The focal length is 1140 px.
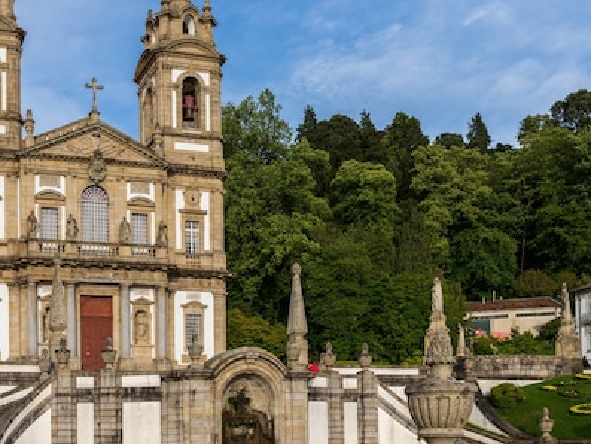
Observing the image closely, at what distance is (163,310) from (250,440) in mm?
16110

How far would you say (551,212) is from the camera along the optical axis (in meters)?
80.5

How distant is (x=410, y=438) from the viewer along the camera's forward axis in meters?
40.8

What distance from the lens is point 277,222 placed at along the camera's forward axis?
6783 cm

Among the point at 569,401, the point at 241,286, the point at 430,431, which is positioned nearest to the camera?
the point at 430,431

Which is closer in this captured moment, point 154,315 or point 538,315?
point 154,315

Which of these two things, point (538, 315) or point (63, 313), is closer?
point (63, 313)

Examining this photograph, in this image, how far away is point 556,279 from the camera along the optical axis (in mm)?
80759

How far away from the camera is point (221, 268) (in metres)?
53.5

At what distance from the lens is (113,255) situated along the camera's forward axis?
50.5m

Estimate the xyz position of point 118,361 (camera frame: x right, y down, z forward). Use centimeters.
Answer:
(-761, 598, 4854)

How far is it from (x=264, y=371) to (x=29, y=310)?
1671 centimetres

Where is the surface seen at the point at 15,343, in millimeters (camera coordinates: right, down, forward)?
(-12160, 5274, 48905)

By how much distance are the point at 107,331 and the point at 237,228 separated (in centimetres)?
1969

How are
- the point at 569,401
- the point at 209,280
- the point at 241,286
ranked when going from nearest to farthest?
the point at 569,401 < the point at 209,280 < the point at 241,286

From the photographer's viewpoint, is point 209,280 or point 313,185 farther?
point 313,185

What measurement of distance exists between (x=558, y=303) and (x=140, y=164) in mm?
33655

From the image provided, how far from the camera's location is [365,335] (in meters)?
62.0

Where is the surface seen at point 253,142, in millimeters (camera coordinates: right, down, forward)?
(-2692, -5140, 73363)

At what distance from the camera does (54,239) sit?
5062 centimetres

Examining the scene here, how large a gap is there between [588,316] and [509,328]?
5091 mm

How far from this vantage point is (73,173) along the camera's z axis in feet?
170

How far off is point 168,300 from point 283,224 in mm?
17077
